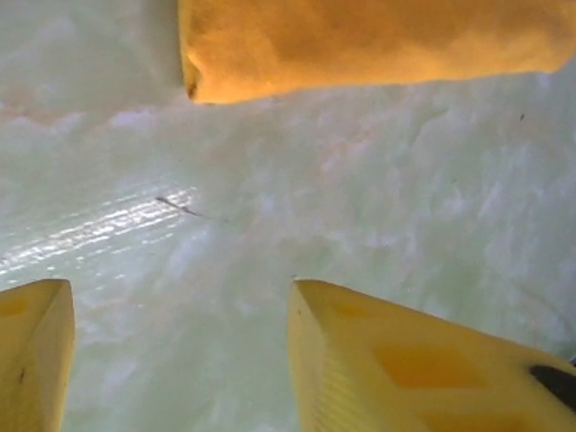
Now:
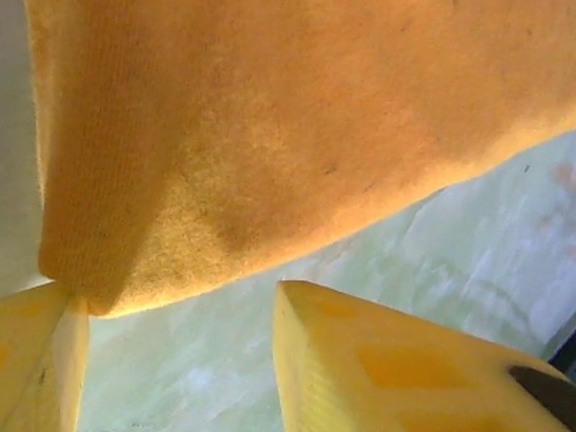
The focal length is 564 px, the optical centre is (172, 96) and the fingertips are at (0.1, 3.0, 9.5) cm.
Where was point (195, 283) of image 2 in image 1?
[263, 79]
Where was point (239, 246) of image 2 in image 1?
[286, 58]
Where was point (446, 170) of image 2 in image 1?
[416, 51]
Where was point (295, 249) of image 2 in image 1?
[319, 74]
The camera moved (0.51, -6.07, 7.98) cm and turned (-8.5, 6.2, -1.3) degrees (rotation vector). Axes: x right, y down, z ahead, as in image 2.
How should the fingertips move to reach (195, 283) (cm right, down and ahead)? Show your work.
In image 1: (263, 79)
Lens distortion: small
Without the rotation = (263, 79) rotated by (8.5, -6.2, 1.3) degrees = (203, -4)
Parallax in y = -4 - 283 = -287 px
Pixels from centre = -4 - 96 = -100 px
Depth = (focal length · move down - pixels from centre · move ahead) / parallax = (564 · (-6.07) - (-100) · 7.98) / (-287) = (-3423.48 - (-798)) / (-287) = -2625.48 / (-287) = 9.1 cm
Right of the camera = (x - centre x) · depth / focal length = (195 - 172) · 9.1 / 564 = 0.4 cm
Down from the camera = (y - centre y) · depth / focal length = (283 - 96) · 9.1 / 564 = 3.0 cm
From the fingertips = (right, down, depth) - fingertips = (0.4, 3.0, 9.1) - (0.1, 3.0, 9.5) = (0.3, 0.0, -0.4) cm
Between the fingers? yes
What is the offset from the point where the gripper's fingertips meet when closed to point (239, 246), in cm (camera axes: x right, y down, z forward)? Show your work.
In image 1: (286, 58)
Lens distortion: small
Without the rotation = (286, 58) rotated by (8.5, -6.2, 1.3) degrees = (227, -24)
Parallax in y = -24 - 246 = -270 px
Pixels from centre = -24 - 96 = -120 px
Depth = (focal length · move down - pixels from centre · move ahead) / parallax = (564 · (-6.07) - (-120) · 7.98) / (-270) = (-3423.48 - (-957.6)) / (-270) = -2465.88 / (-270) = 9.1 cm
Right of the camera = (x - centre x) · depth / focal length = (239 - 172) · 9.1 / 564 = 1.1 cm
Down from the camera = (y - centre y) · depth / focal length = (246 - 96) · 9.1 / 564 = 2.4 cm
From the fingertips = (right, down, depth) - fingertips = (1.1, 2.4, 9.1) - (0.1, 3.0, 9.5) = (1.0, -0.6, -0.4) cm
Between the fingers? yes
